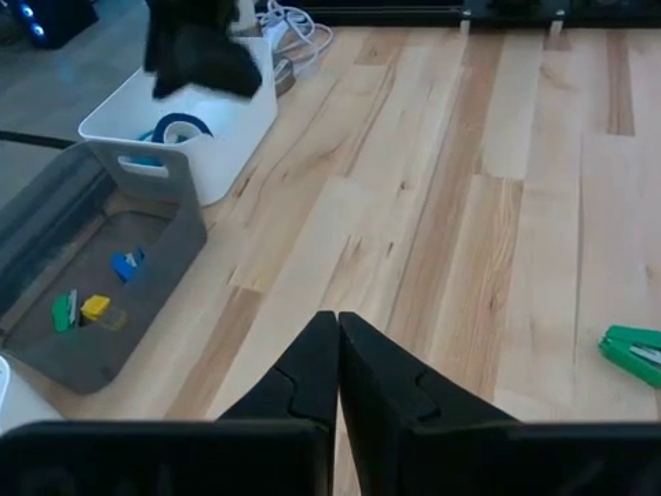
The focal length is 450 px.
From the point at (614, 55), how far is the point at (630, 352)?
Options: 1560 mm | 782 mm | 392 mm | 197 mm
392 mm
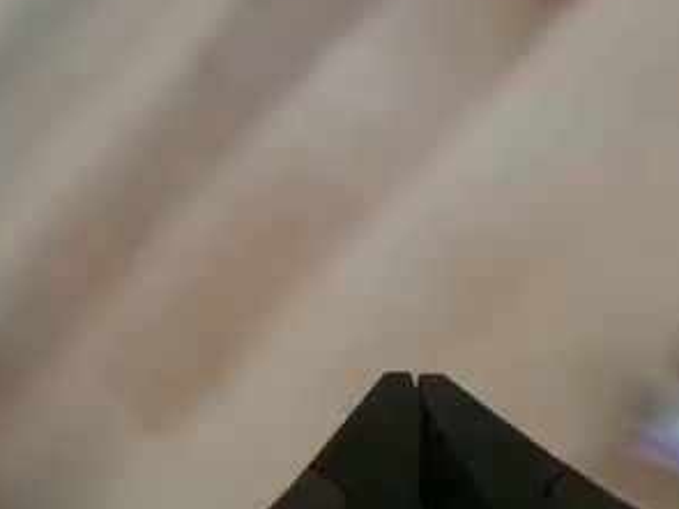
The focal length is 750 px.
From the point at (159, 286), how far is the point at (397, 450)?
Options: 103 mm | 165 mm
165 mm
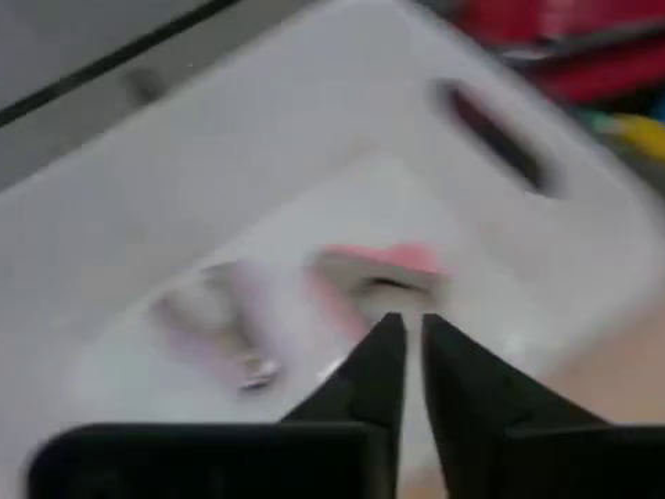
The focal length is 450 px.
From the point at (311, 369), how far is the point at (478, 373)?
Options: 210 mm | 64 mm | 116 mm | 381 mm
116 mm
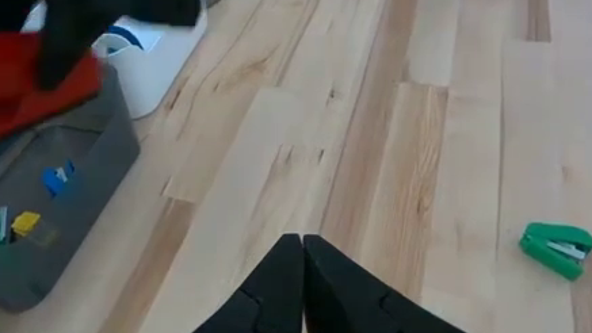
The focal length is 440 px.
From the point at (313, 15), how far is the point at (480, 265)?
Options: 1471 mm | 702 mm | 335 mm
335 mm
